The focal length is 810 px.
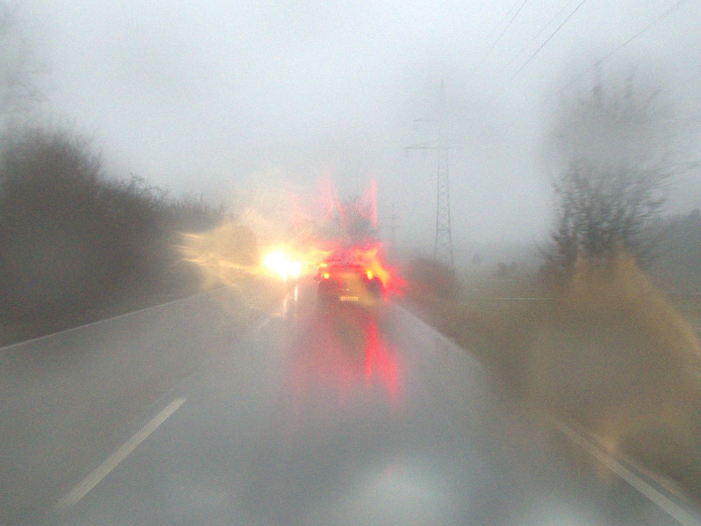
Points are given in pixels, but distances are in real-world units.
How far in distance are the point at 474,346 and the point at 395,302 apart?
6.57 meters

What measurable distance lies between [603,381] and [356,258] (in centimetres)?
1214

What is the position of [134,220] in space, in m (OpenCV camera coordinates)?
(-11.79, -2.22, 44.44)

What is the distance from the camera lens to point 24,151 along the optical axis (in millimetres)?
33261

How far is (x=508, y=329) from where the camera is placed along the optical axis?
15567 mm

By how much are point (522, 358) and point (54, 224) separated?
25492mm

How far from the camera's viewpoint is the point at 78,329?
17262 millimetres

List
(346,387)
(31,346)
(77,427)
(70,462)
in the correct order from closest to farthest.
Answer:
(70,462) < (77,427) < (31,346) < (346,387)

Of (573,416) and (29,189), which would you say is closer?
(573,416)

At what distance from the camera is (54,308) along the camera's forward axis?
28670mm

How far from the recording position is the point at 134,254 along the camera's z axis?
1754 inches

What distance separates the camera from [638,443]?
700cm

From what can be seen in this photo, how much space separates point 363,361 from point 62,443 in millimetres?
14238

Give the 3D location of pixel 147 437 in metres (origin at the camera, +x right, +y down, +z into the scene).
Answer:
(-1.73, 1.41, 6.92)

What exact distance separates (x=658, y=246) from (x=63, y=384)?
44.3 ft

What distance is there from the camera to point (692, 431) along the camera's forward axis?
694 centimetres

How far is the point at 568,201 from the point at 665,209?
3.97m

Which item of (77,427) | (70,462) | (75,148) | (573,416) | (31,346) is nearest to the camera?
(70,462)

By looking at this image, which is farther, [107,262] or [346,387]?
[107,262]

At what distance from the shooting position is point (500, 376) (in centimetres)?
1083

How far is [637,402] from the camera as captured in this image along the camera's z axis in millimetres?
8552

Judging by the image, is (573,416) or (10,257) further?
(10,257)

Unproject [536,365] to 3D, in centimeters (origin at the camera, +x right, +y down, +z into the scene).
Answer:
(258, 136, 1127)
